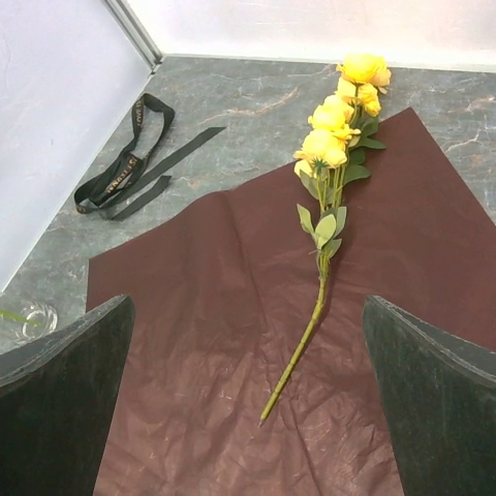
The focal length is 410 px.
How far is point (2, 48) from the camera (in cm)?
65.8
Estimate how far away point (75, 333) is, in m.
0.105
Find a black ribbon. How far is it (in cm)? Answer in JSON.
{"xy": [124, 178], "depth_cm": 69.0}
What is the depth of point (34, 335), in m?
0.615
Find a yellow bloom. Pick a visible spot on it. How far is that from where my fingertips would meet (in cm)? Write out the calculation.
Where the fingertips would meet: at (247, 305), depth ≈ 14.9 cm
Yellow bloom: at (361, 67), depth ≈ 50.6 cm
Ahead = object depth - fingertip depth = 50.6 - 14.9 = 35.7 cm
Right of the fingertips ≈ 13.9 cm
Down from the fingertips ≈ -24.9 cm
Straight-line distance = √(ahead² + right² + down²) = √(35.7² + 13.9² + (-24.9)²) = 45.7 cm
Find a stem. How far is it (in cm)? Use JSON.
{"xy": [282, 381], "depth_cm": 43.8}
